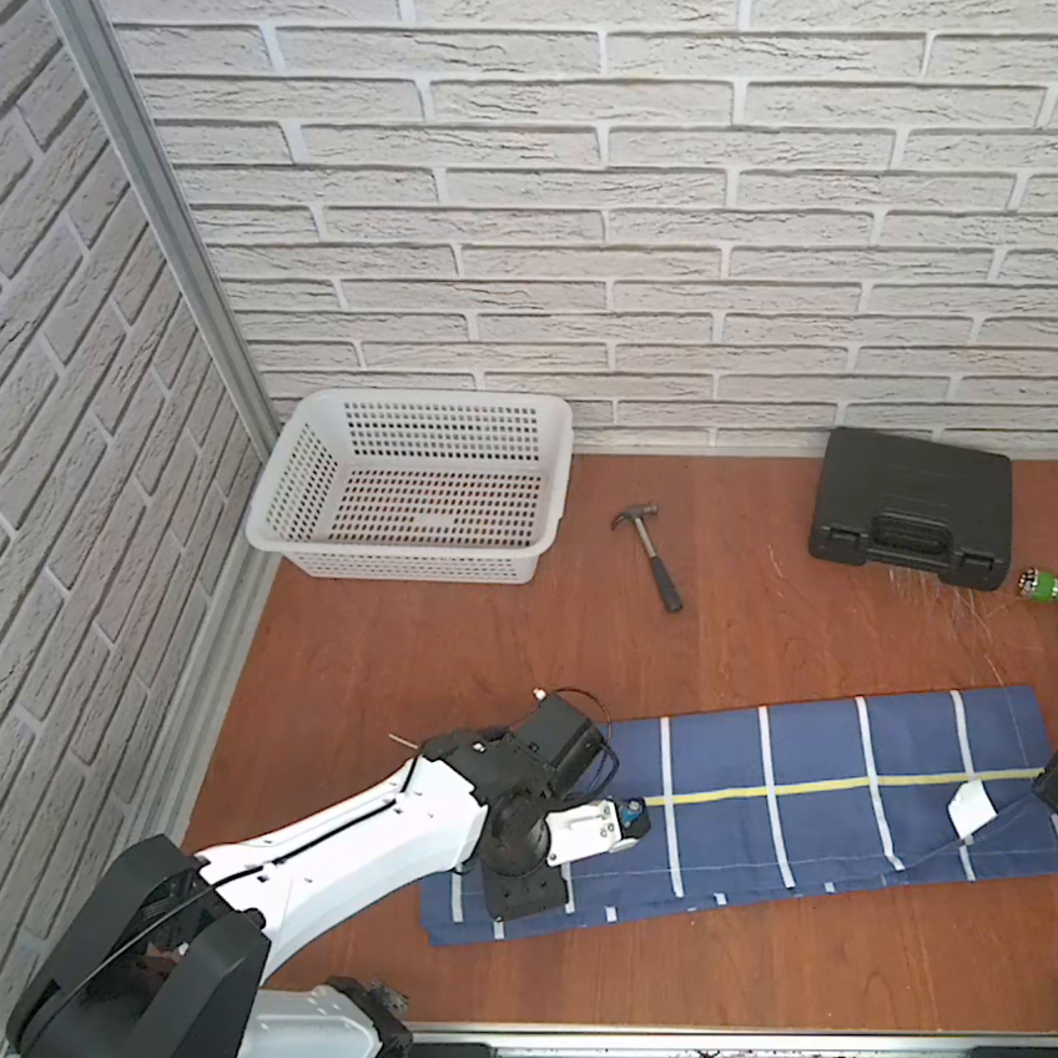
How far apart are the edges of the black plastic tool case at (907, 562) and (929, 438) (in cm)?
20.4
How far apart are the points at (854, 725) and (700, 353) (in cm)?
50.0
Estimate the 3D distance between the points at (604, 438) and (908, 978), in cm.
75.8
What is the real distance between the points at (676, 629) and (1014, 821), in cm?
40.9
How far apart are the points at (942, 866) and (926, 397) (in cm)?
61.1
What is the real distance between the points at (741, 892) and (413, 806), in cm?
41.3
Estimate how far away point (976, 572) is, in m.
1.058
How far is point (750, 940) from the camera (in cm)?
83.9
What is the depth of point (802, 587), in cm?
109.6
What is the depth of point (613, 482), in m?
1.214
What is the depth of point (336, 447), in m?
1.180
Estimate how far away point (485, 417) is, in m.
1.167
